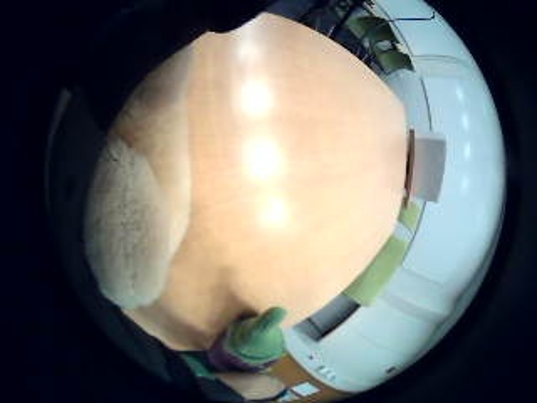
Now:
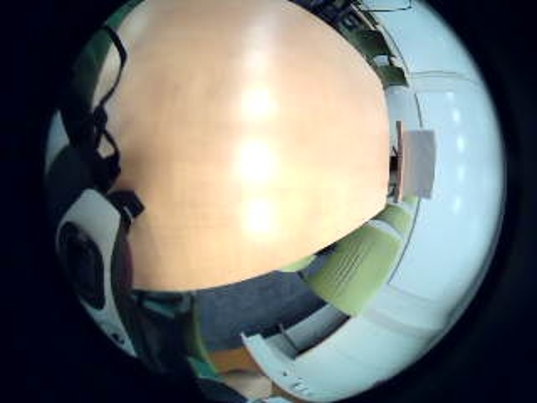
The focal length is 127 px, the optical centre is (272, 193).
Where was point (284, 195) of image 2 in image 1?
[323, 303]
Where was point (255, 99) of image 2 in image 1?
[313, 291]
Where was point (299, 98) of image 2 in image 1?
[339, 265]
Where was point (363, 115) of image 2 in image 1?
[386, 204]
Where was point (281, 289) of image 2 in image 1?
hidden
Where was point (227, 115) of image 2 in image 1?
[300, 305]
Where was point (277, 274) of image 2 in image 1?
hidden
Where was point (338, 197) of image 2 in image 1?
[352, 278]
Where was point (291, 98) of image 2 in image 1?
[333, 271]
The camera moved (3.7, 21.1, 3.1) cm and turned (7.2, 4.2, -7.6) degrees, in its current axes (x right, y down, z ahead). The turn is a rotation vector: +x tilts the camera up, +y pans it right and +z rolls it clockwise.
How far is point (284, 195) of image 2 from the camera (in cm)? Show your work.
In image 1: (323, 303)
Lens distortion: too large to triangulate
Depth: about 11.0 cm
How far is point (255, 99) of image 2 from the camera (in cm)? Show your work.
In image 1: (313, 291)
Lens distortion: too large to triangulate
Depth: about 8.2 cm
